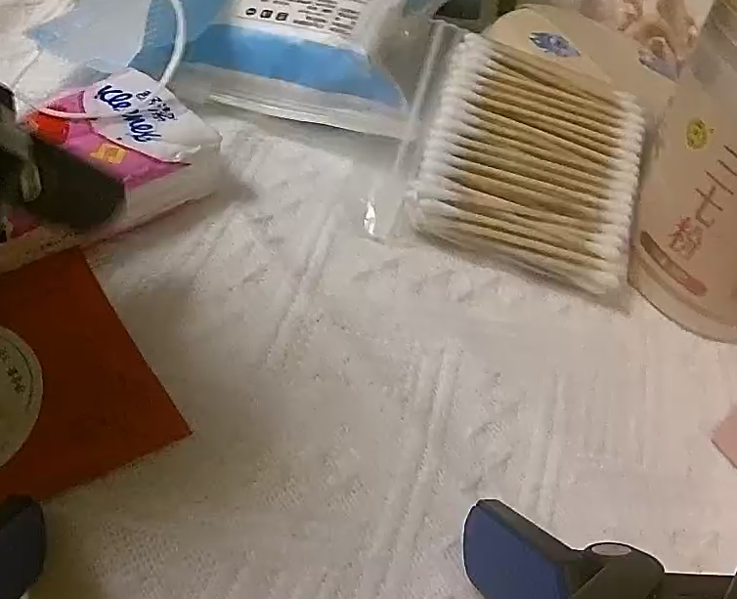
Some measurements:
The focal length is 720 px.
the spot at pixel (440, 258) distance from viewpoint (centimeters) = 23.3
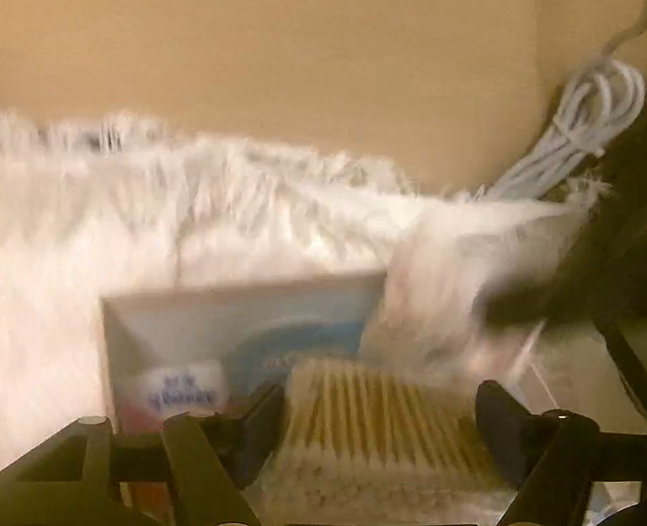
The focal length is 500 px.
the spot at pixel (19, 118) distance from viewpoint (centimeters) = 22.5
